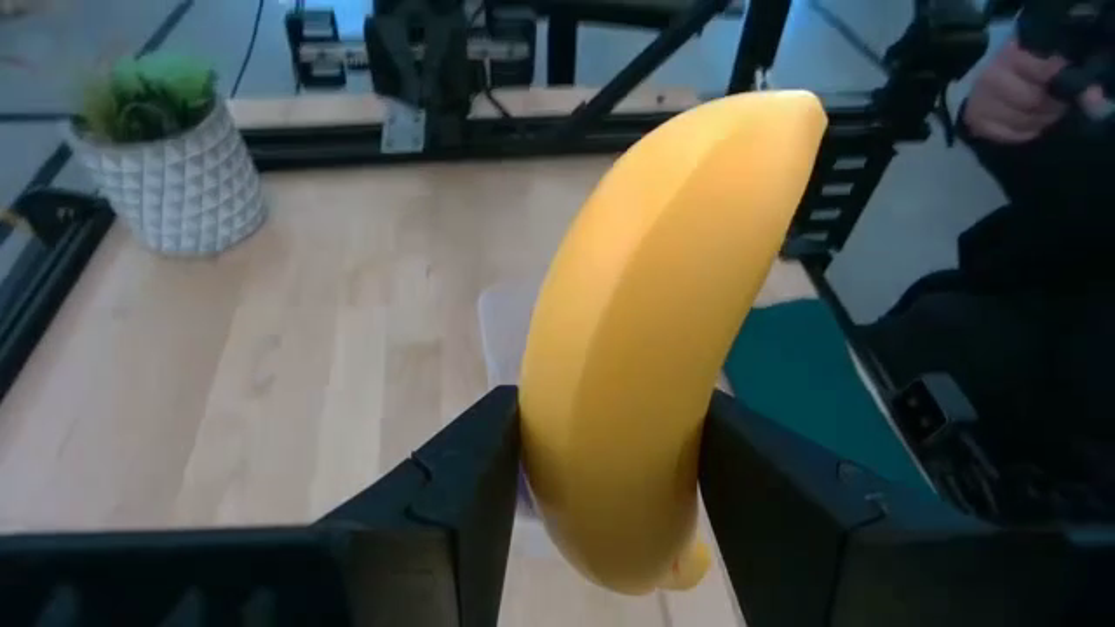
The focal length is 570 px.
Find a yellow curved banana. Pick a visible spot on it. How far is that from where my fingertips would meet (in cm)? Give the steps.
Where the fingertips would meet: at (614, 417), depth ≈ 11.0 cm
Yellow curved banana: at (659, 267), depth ≈ 8.5 cm
Forward = object depth − fingertip depth = 8.5 − 11.0 = -2.5 cm
Right of the fingertips ≈ 0.5 cm
Down from the fingertips ≈ -2.7 cm
Total distance = √(forward² + right² + down²) = √((-2.5)² + 0.5² + (-2.7)²) = 3.7 cm
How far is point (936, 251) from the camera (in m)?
1.918
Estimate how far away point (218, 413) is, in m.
0.447
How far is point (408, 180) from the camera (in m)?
0.660
